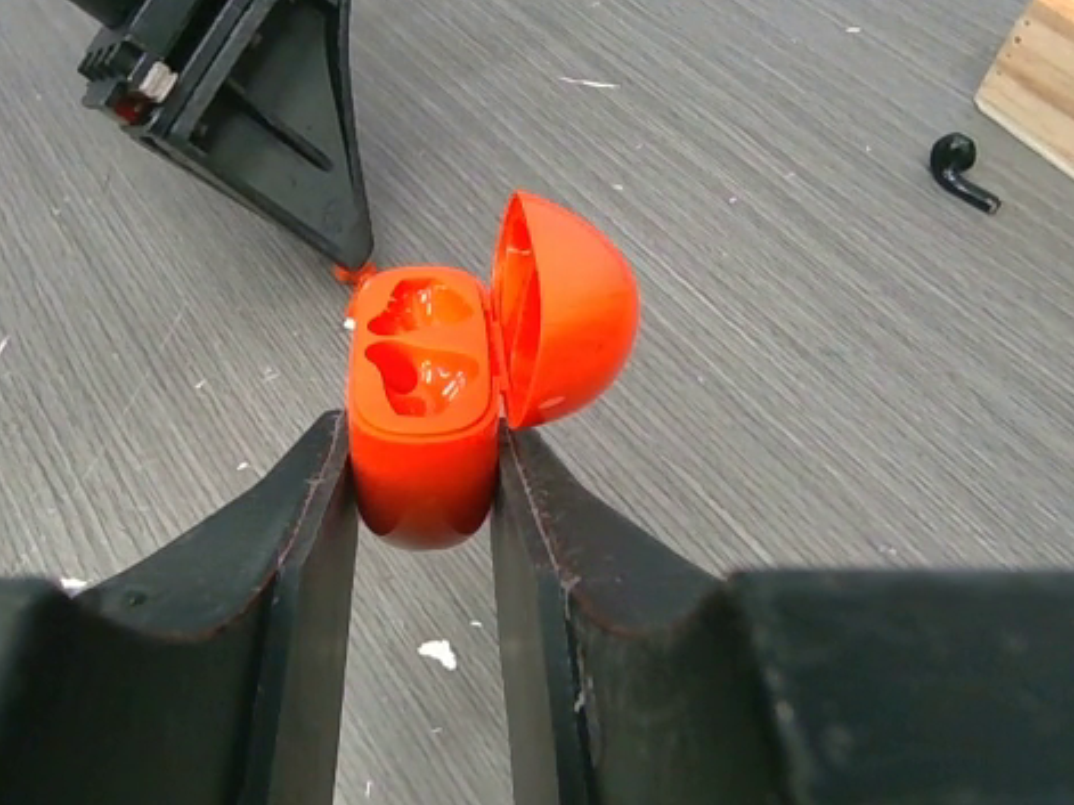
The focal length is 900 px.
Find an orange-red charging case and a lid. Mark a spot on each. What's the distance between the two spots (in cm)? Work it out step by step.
Orange-red charging case: pixel (452, 356), depth ≈ 12.6 cm
Lid: pixel (564, 293), depth ≈ 11.6 cm
Gap across the image ≈ 1.7 cm
Depth gap = 12.6 − 11.6 = 1.0 cm
Distance = √(gap across the image² + depth gap²) = √(1.7² + 1.0²) = 2.0 cm
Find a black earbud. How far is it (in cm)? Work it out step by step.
Pixel: (954, 156)
Opposite edges: (944, 138), (975, 207)
Size in the image = √((975 − 944)² + (207 − 138)²) = 76 px
Physical size ≈ 2.8 cm
Depth = focal length × physical size / size in the image = 900 × 2.8 / 76 = 33.2 cm
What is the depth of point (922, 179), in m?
0.335
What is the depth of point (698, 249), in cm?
31.8
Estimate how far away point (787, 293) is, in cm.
30.5
